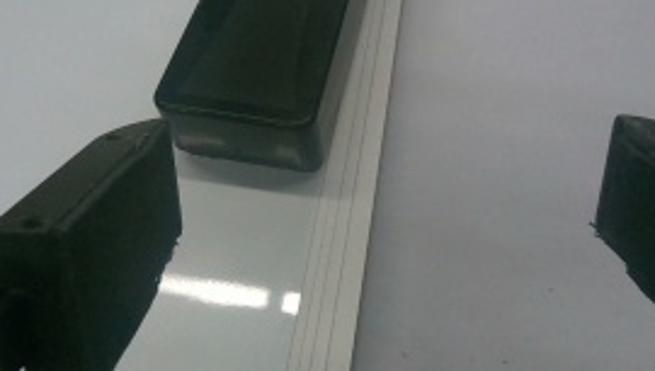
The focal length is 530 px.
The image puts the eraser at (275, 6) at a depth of 171 mm.
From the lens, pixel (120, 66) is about 203 mm away.
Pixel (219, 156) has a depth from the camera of 169 mm.
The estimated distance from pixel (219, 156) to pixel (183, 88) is 24 mm.
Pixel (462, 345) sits 151 mm from the camera.
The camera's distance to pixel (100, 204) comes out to 76 mm.
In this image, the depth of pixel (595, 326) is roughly 151 mm.
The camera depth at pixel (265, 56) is 161 mm.
